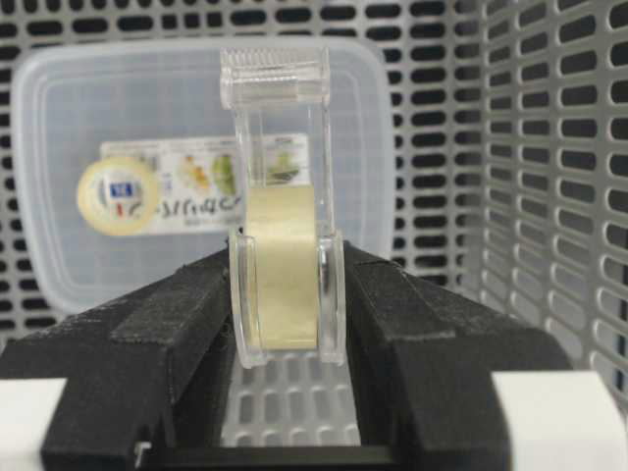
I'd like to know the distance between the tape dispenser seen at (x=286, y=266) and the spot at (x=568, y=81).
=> approx 228mm
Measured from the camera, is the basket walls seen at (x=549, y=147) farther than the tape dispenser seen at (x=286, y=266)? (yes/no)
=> yes
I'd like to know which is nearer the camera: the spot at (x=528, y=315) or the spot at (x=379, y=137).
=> Should be the spot at (x=379, y=137).
